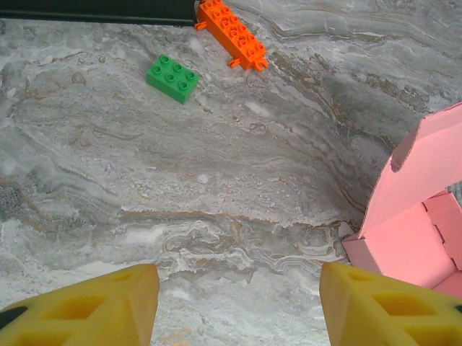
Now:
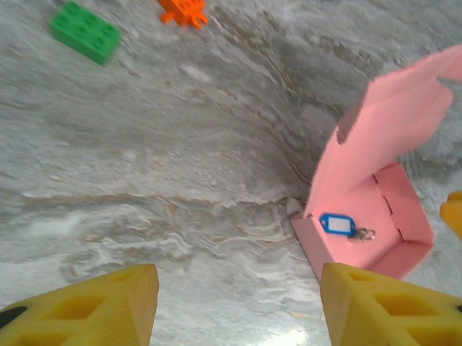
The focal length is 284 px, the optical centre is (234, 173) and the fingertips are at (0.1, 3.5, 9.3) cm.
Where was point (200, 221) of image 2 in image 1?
[261, 239]
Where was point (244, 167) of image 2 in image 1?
[299, 192]
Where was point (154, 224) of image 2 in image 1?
[222, 239]
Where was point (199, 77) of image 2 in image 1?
[260, 112]
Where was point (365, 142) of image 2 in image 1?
[416, 171]
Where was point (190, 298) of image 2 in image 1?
[252, 308]
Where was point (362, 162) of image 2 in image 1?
[414, 190]
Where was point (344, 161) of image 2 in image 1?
[397, 187]
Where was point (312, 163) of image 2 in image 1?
[361, 190]
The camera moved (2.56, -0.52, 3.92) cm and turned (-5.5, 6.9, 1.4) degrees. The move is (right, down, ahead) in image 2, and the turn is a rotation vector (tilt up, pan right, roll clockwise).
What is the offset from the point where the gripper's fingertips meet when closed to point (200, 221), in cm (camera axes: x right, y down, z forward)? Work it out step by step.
In image 1: (261, 239)
Lens distortion: small
Corrected for the turn = (261, 239) rotated by (5.5, -6.9, -1.4) degrees = (228, 210)
Disparity in x = 228 - 200 = 28 px
Pixels from centre = 228 - 234 = -6 px
Depth = (focal length * move right - pixels from centre * move ahead) / disparity = (284 * 2.56 - (-6) * 3.92) / 28 = (727.04 - (-23.52)) / 28 = 750.56 / 28 = 26.8 cm
Right of the camera = (x - centre x) * depth / focal length = (200 - 234) * 26.8 / 284 = -3.2 cm
Down from the camera = (y - centre y) * depth / focal length = (221 - 173) * 26.8 / 284 = 4.5 cm
Offset = (right, down, depth) - fingertips = (-3.2, 4.5, 26.8) - (0.1, 3.5, 9.3) = (-3.3, 1.0, 17.5) cm
Between the fingers? no
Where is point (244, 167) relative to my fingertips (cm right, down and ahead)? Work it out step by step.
In image 1: (299, 192)
Lens distortion: small
Corrected for the turn = (299, 192) rotated by (5.5, -6.9, -1.4) degrees = (264, 163)
Disparity in x = 264 - 244 = 20 px
Pixels from centre = 264 - 234 = 30 px
Depth = (focal length * move right - pixels from centre * move ahead) / disparity = (284 * 2.56 - 30 * 3.92) / 20 = (727.04 - 117.6) / 20 = 609.44 / 20 = 30.5 cm
Right of the camera = (x - centre x) * depth / focal length = (244 - 234) * 30.5 / 284 = 1.1 cm
Down from the camera = (y - centre y) * depth / focal length = (167 - 173) * 30.5 / 284 = -0.6 cm
Offset = (right, down, depth) - fingertips = (1.1, -0.6, 30.5) - (0.1, 3.5, 9.3) = (1.0, -4.1, 21.2) cm
Between the fingers? no
